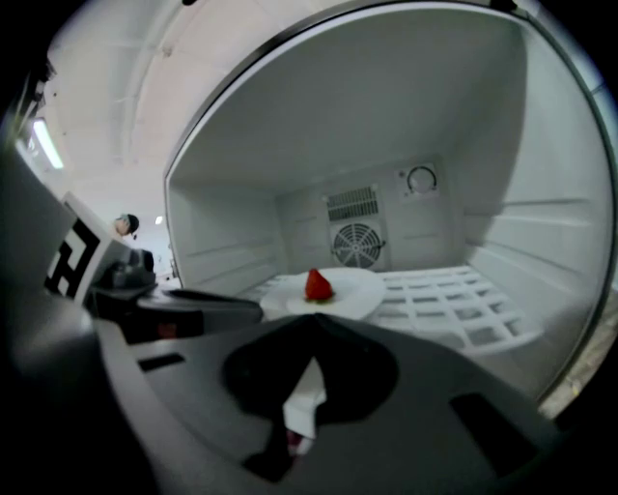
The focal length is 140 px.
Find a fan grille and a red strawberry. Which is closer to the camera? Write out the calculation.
Fan grille: pixel (357, 245), depth ≈ 23.8 cm
Red strawberry: pixel (319, 289), depth ≈ 16.6 cm
Compare the depths: 16.6 < 23.8
Answer: red strawberry
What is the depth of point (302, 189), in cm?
27.7
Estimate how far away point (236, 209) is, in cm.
23.3
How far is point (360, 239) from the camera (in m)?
0.236
